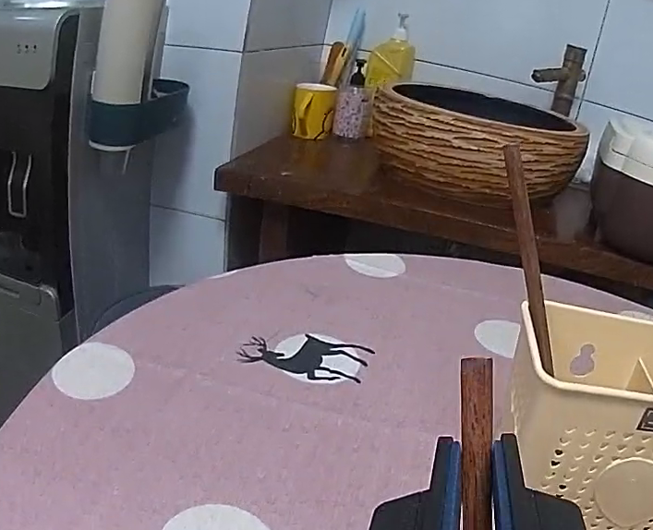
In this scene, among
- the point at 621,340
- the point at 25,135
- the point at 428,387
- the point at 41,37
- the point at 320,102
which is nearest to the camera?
the point at 621,340

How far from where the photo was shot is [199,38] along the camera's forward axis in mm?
896

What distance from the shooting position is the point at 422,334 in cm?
51.3

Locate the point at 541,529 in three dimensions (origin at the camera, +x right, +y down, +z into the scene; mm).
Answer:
(32, 42, 77)

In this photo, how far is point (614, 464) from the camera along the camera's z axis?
21.0cm

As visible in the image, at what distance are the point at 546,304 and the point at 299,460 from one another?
0.194 metres

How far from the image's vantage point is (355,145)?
1109 mm

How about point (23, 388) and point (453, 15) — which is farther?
point (453, 15)

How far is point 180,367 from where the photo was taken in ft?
1.433

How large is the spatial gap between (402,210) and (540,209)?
0.822 feet

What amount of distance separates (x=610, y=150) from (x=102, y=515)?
0.772 meters

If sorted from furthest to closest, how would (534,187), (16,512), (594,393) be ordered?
1. (534,187)
2. (16,512)
3. (594,393)

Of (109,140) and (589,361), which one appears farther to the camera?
(109,140)

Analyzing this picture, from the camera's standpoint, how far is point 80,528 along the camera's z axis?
0.940 ft

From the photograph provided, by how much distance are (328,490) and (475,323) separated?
26.3 centimetres

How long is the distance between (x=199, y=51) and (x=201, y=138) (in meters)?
0.151

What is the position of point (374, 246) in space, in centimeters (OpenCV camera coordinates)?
(8.7, -3.4, 102.7)

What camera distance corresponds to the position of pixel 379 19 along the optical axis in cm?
117.3

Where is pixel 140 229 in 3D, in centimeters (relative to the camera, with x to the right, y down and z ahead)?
(-35.6, -7.0, 103.6)

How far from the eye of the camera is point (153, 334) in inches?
18.49

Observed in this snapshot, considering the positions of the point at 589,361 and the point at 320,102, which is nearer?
the point at 589,361

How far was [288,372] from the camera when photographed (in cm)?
44.4

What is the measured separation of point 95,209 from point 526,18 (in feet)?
3.014
